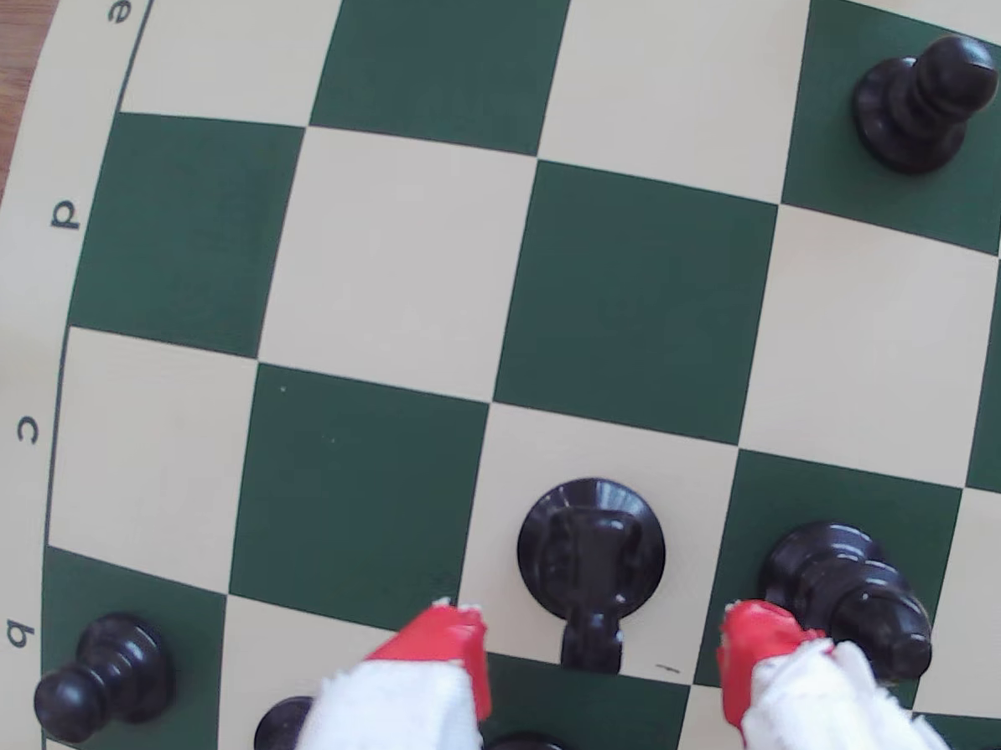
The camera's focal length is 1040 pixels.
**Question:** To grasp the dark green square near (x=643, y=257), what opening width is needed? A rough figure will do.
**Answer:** Roughly 4 cm.

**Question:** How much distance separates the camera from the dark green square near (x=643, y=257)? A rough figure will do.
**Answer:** Roughly 15 cm.

